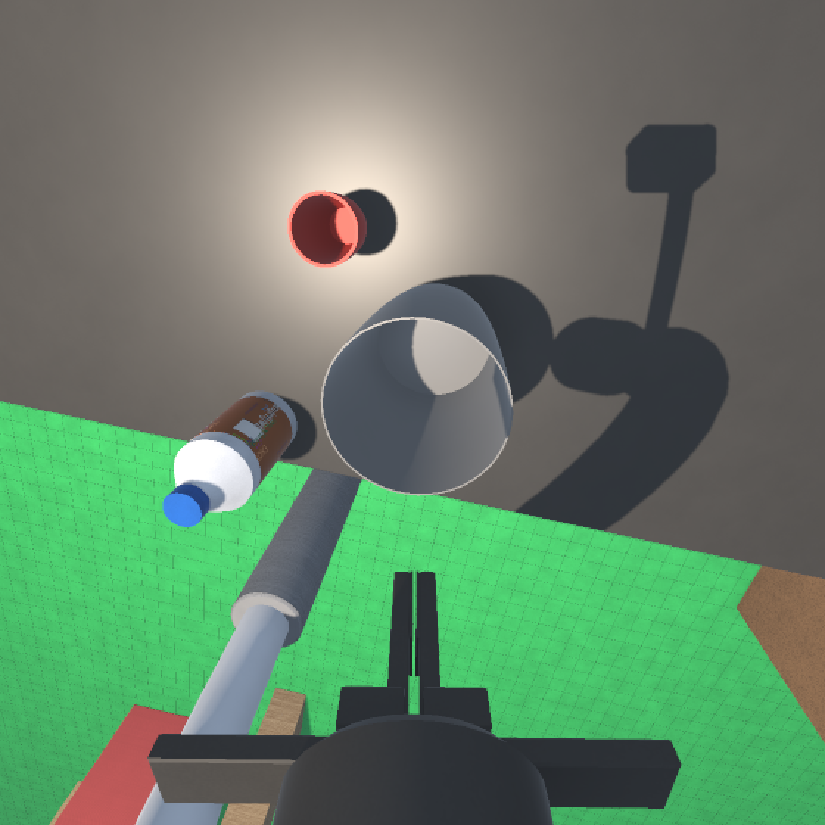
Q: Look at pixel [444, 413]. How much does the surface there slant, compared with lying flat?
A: 86°.
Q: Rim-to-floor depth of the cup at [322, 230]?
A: 73 millimetres.
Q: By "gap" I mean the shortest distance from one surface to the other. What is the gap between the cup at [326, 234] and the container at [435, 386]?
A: 42 millimetres.
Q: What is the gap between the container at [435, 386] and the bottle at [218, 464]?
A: 103 millimetres.
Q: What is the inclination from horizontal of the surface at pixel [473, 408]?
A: 87°.
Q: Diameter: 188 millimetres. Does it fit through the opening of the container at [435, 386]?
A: No.
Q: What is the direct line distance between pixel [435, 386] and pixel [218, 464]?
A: 203 millimetres.
